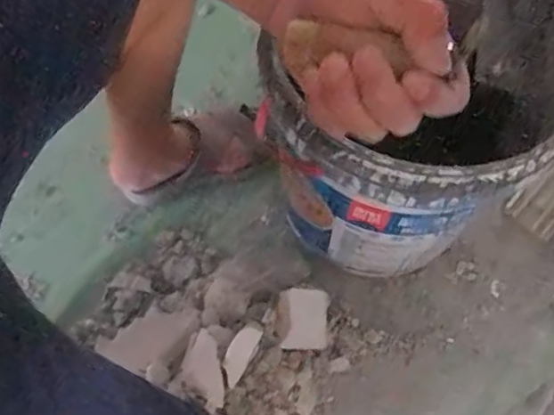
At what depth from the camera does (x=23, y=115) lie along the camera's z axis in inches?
18.81

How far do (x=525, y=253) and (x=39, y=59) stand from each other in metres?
0.702

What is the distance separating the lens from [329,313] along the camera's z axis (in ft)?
2.498

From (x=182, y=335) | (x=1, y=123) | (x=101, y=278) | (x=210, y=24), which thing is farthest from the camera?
(x=210, y=24)

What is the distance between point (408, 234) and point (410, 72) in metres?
0.346

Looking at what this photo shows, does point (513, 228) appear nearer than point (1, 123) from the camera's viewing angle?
No

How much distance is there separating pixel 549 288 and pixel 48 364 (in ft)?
2.220

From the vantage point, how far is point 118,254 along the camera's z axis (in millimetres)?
815

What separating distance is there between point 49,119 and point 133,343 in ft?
1.137

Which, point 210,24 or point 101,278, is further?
point 210,24

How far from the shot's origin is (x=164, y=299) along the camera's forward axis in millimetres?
763

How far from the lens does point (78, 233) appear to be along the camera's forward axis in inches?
32.57

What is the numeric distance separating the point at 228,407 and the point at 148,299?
18.4 centimetres

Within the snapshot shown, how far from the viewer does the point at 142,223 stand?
83.6cm

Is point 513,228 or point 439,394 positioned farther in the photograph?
point 513,228

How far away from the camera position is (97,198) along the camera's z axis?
85.0 centimetres

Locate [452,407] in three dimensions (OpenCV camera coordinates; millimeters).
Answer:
(225, 257, 743)

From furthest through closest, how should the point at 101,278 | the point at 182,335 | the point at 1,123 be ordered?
the point at 101,278 > the point at 182,335 > the point at 1,123

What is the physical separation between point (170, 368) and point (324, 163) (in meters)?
0.339

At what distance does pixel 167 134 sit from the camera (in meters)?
0.762

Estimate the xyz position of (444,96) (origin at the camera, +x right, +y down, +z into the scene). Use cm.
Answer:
(9.3, -6.2, 32.2)

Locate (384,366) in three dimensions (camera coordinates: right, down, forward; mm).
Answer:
(143, 212, 772)

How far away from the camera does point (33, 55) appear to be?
0.460 meters
